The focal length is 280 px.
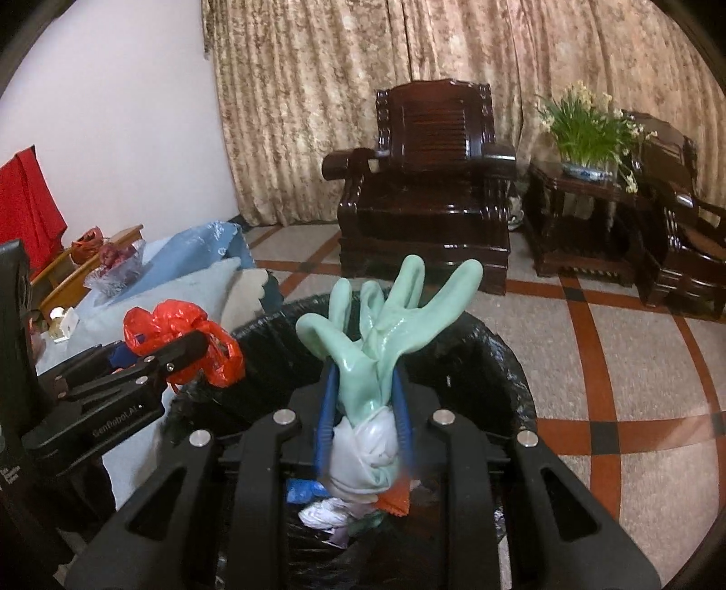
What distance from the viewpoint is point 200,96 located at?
164.6 centimetres

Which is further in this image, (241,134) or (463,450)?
(241,134)

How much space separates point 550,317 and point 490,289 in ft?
0.968

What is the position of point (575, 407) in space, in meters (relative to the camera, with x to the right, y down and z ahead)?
(0.620, 0.325, 0.594)

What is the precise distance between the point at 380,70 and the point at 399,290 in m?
1.903

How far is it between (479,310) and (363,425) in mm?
1055

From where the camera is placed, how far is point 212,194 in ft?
6.871

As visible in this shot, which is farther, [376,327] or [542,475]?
[376,327]

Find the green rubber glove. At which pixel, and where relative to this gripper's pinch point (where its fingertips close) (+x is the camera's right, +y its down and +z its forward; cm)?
(381, 345), offset (0.6, -1.7, -1.6)

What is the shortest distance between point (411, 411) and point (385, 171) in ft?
5.378

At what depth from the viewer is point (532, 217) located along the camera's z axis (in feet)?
4.593

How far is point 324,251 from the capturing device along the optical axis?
1.737 metres

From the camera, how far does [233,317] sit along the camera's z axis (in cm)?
42.1

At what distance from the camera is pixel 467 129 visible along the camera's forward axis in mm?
1279

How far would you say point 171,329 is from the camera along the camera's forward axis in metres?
0.144

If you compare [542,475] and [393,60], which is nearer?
[542,475]

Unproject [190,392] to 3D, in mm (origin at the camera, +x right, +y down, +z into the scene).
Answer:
(-183, 100, 239)

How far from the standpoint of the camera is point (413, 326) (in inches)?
4.68
